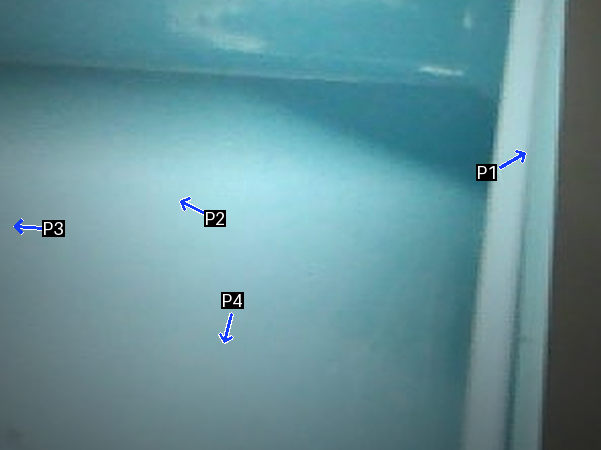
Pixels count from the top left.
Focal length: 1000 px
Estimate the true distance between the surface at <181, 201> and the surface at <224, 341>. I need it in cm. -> 3.3 cm.
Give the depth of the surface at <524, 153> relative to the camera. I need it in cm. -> 12.3 cm.
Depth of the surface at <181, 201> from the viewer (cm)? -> 22.0 cm.
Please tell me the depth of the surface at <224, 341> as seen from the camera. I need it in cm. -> 20.8 cm.
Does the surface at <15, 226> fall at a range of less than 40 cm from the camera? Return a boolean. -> True
